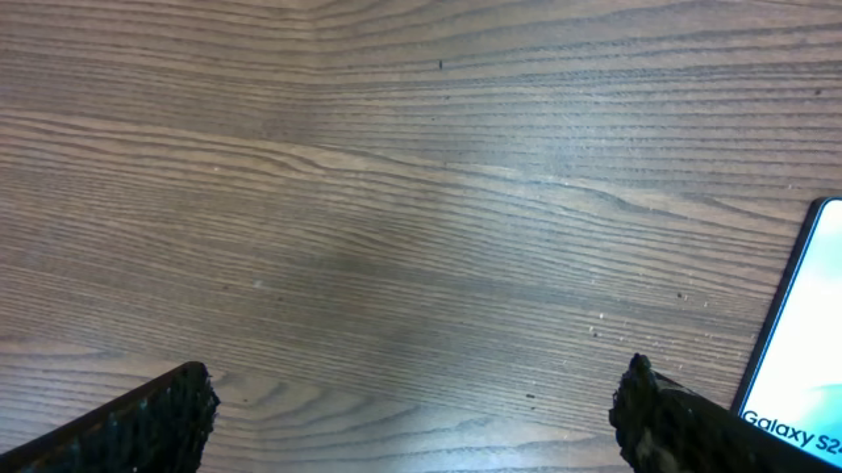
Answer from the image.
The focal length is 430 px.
The distance separating the phone from the fingertips is 29 centimeters.
